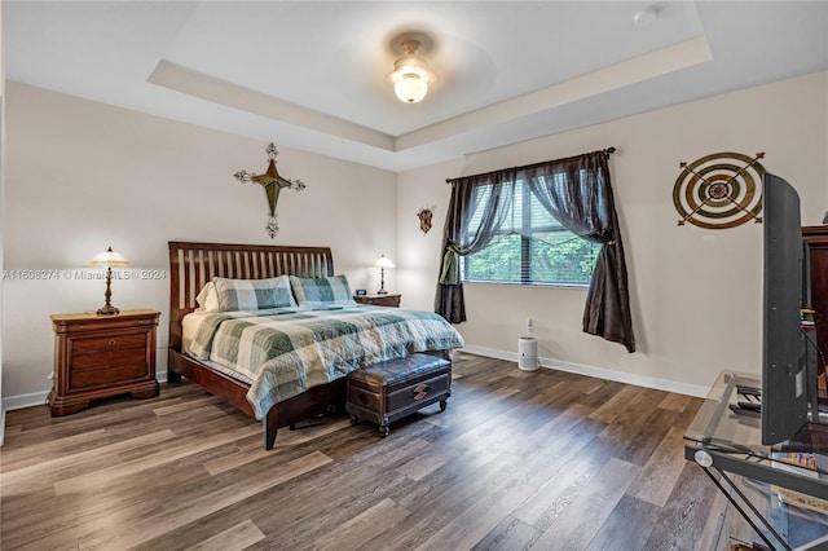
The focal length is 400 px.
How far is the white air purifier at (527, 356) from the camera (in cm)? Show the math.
Endpoints: (528, 336), (528, 371)
Actual size ≈ 38.9 cm
Size in pixels = 371 - 336 = 35 px
Depth = focal length · actual size / size in pixels = 400 · 38.9 / 35 = 444.6 cm
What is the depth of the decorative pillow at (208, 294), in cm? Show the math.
Endpoints: (208, 281), (208, 312)
Actual size ≈ 29.5 cm
Size in pixels = 312 - 281 = 31 px
Depth = focal length · actual size / size in pixels = 400 · 29.5 / 31 = 380.6 cm
